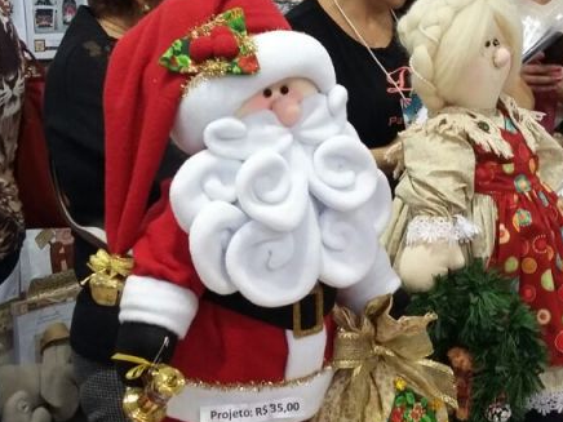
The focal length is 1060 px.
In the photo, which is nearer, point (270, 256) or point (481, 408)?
point (270, 256)

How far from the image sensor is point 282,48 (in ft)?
3.54

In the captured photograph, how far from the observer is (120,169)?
1137 millimetres

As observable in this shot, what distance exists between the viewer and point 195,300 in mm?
1072

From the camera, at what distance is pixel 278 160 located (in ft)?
3.45

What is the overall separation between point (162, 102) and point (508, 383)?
592mm

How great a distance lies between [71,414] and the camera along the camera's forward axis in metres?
3.31

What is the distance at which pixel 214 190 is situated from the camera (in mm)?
1050

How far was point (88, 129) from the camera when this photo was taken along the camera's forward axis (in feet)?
5.03

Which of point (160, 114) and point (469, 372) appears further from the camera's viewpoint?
point (469, 372)

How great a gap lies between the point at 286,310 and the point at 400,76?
81 cm

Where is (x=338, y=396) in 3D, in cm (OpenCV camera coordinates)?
(6, 21, 117)

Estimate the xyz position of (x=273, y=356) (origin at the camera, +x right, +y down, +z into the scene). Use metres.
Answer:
(-0.01, 0.15, 1.10)

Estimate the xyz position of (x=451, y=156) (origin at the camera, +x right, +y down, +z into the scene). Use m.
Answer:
(0.22, -0.07, 1.38)

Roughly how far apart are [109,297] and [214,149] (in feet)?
0.61

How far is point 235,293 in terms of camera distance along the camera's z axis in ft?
3.57

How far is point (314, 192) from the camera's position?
1.10 meters

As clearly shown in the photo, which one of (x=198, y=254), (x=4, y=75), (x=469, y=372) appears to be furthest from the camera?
(x=4, y=75)

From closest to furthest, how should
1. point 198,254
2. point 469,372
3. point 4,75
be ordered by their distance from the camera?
point 198,254 → point 469,372 → point 4,75

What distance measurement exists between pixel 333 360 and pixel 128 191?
11.3 inches

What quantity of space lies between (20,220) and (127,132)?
1076 mm

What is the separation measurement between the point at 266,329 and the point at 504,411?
44 cm

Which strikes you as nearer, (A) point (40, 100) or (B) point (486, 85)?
(B) point (486, 85)
